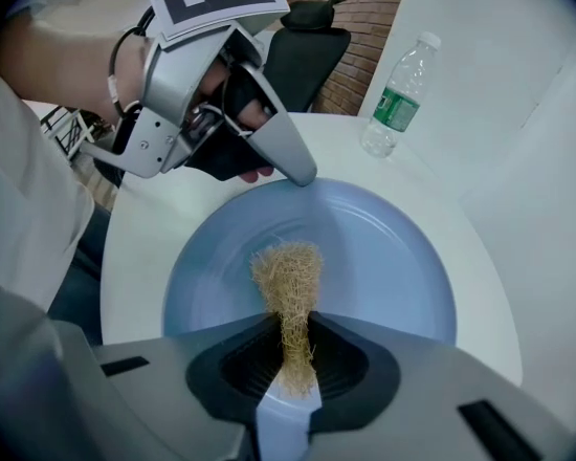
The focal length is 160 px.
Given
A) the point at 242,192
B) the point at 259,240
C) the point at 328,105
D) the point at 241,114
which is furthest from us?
the point at 328,105

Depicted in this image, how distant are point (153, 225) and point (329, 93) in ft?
3.548

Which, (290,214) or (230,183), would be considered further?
(230,183)

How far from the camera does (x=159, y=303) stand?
107 millimetres

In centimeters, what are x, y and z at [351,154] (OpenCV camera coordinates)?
(10.8, -13.1, 24.4)

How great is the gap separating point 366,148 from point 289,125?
23.6 cm

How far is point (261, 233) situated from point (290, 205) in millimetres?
37

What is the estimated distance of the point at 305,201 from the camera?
0.491 ft

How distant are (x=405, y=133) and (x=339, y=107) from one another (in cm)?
59.5

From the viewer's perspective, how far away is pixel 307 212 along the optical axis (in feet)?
0.496

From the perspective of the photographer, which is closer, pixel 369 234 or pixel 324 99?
pixel 369 234

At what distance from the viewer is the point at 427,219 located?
189 millimetres

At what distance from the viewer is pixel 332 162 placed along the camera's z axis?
222mm

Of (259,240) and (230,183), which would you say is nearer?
(259,240)

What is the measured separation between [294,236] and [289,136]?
0.281ft

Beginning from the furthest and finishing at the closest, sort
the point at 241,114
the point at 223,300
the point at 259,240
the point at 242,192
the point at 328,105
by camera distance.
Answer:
the point at 328,105
the point at 242,192
the point at 259,240
the point at 223,300
the point at 241,114

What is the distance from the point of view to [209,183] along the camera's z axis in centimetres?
17.7

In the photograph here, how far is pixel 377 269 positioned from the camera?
135 millimetres

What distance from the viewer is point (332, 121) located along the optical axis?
1.017 ft

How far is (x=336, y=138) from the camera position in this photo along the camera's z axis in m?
0.266

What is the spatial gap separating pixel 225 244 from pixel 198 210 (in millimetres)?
60

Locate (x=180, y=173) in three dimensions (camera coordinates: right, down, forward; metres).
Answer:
(-0.143, -0.076, 0.183)

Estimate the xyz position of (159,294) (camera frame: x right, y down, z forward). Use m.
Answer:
(-0.111, 0.055, 0.110)
